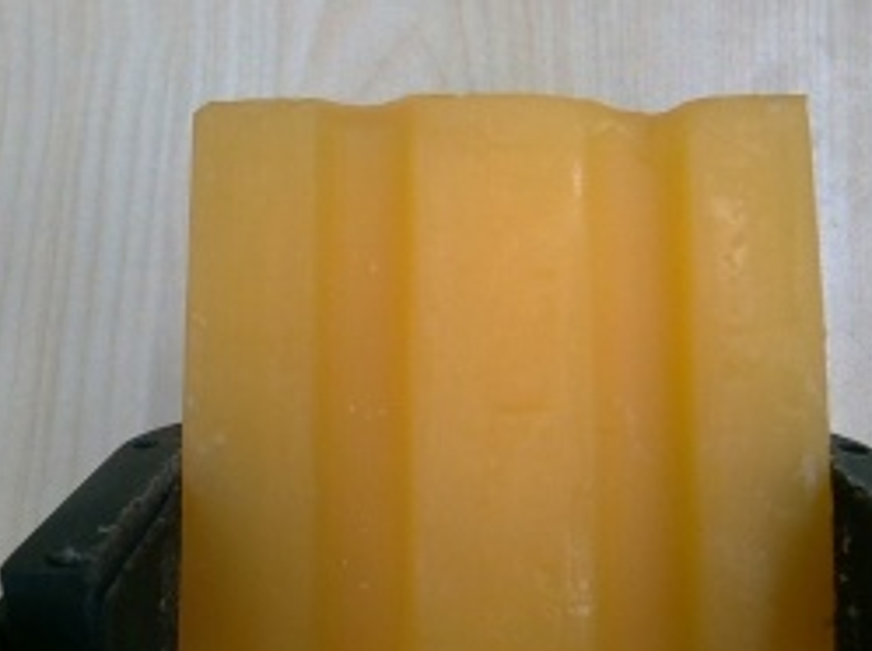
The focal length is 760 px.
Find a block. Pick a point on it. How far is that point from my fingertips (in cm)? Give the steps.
Where the fingertips would meet: pixel (485, 470), depth: about 11.4 cm
Block: pixel (502, 435), depth: about 7.4 cm
Ahead = object depth - fingertip depth = 7.4 - 11.4 = -4.0 cm
Right of the fingertips: about -0.2 cm
Down from the fingertips: about -0.6 cm
Distance = sqrt(ahead^2 + right^2 + down^2) = sqrt((-4.0)^2 + (-0.2)^2 + (-0.6)^2) = 4.0 cm
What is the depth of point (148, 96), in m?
0.181
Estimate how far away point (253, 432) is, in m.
0.076
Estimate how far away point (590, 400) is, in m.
0.075
